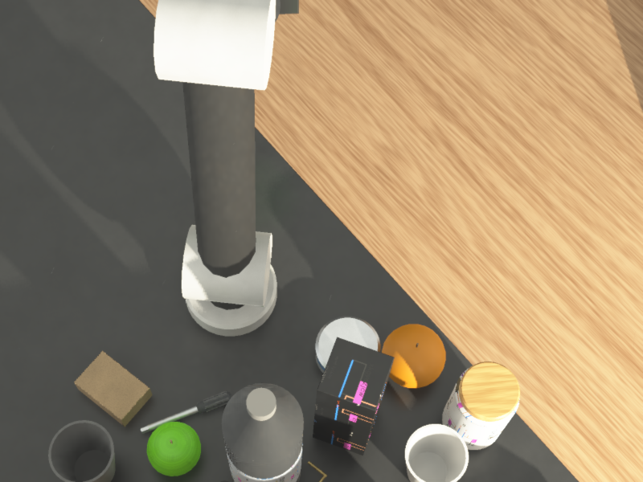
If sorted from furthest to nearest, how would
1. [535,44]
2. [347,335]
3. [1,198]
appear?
1. [535,44]
2. [1,198]
3. [347,335]

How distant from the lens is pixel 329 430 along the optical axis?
133.6cm

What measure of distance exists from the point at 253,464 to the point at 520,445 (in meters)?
0.409

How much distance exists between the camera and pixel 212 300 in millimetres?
1376

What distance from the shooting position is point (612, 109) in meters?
2.327

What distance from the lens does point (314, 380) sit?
1.430 meters

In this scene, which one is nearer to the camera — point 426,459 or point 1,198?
point 426,459

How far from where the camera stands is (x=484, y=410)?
1.270 metres

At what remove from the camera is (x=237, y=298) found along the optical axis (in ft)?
4.466

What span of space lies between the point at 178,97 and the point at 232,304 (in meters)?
0.361

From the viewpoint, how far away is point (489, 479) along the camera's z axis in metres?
1.383

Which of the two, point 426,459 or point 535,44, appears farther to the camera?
point 535,44

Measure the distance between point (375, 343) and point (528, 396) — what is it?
0.736 meters

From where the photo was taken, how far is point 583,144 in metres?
2.290

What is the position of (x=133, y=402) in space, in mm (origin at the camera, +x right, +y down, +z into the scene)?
(-237, 204, 1377)

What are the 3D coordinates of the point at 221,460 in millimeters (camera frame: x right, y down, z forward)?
(-127, 279, 1383)

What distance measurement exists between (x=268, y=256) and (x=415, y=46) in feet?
3.694

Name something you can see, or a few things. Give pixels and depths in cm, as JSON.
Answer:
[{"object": "cup", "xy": [83, 453], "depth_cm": 137.7}]
